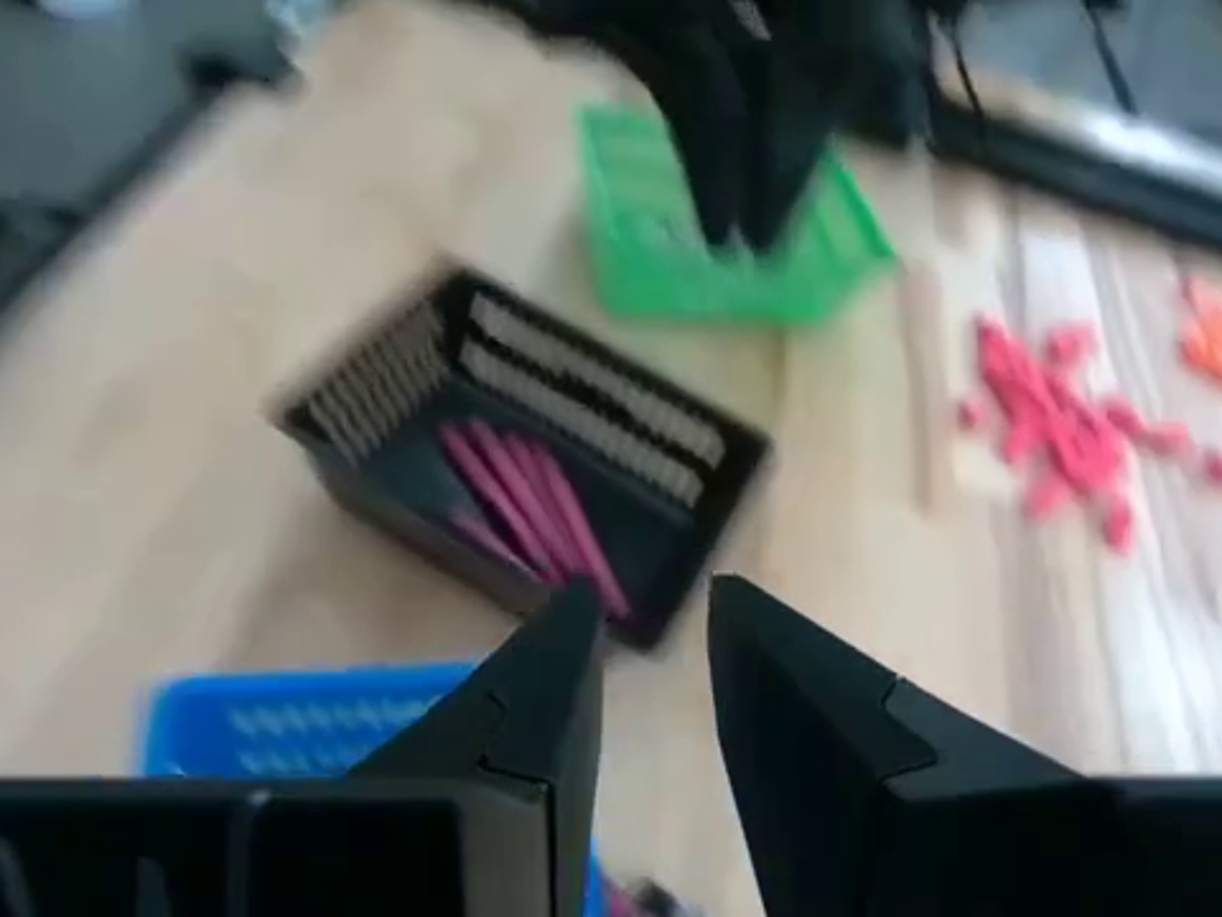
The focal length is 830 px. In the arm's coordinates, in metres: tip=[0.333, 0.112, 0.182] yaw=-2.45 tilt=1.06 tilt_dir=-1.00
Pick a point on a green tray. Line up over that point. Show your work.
Green tray: at (668, 278)
Going straight down, the gripper lands at: (495, 906)
Gap right in the picture: about 0.062 m
Gap up in the picture: about 0.274 m
Picture right, in the arm's axes = (cos(yaw), sin(yaw)) = (cos(-2.45), sin(-2.45)) = (-0.770, -0.638)
Picture up, in the arm's axes = (-sin(yaw), cos(yaw)) = (0.638, -0.770)
Move = gap right * picture right + gap up * picture up = 0.062 * (-0.770, -0.638) + 0.274 * (0.638, -0.770) = (0.127, -0.251) m
Goal = tip + move = (0.333, 0.112) + (0.127, -0.251) = (0.460, -0.139) m
Length of the move = sqrt(0.127^2 + (-0.251)^2) = 0.281 m
Lined up to begin with (within 0.02 m)? 0.281 >= 0.02, so no
